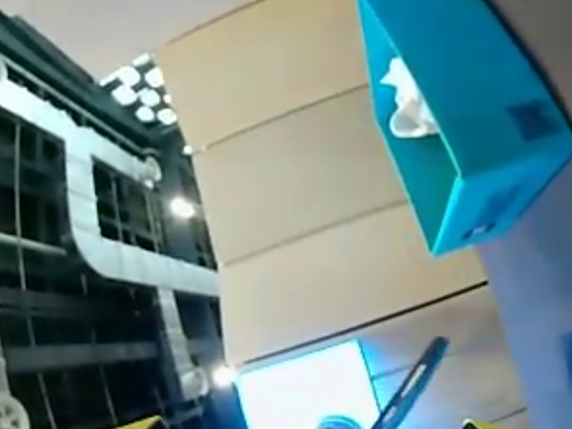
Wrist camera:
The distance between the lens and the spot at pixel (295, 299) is 83.4 inches.
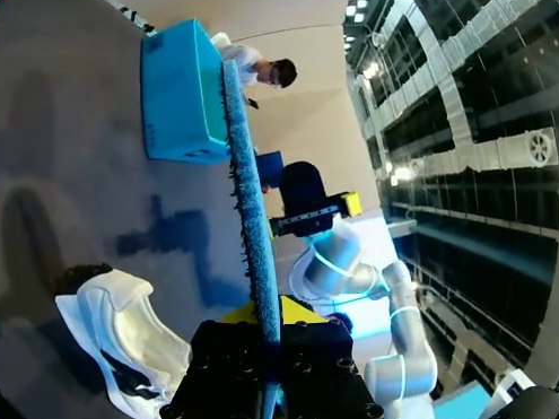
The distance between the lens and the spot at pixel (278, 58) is 86.3 inches.
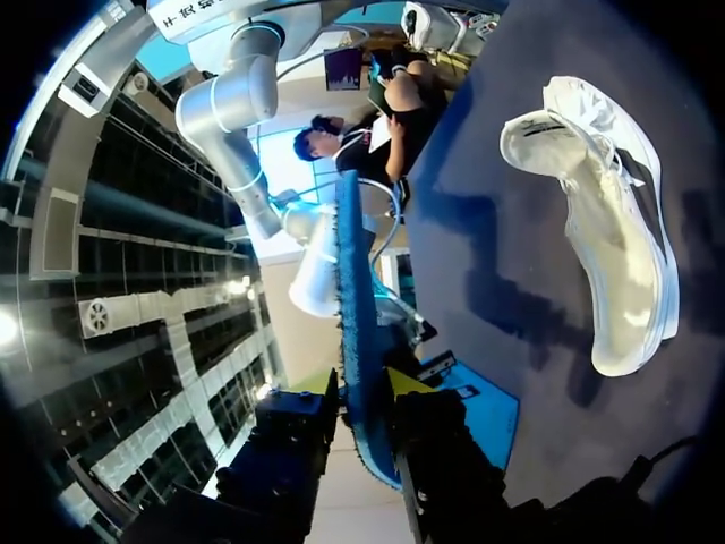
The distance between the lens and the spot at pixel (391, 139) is 43.3 inches.
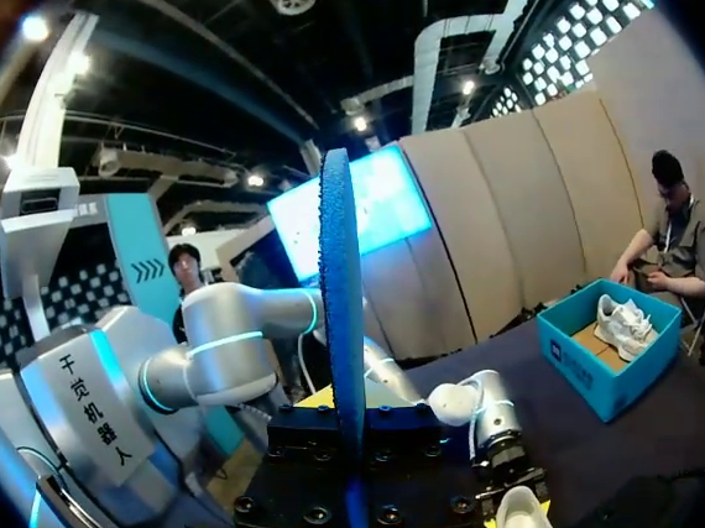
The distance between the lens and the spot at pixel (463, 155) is 74.2 inches.
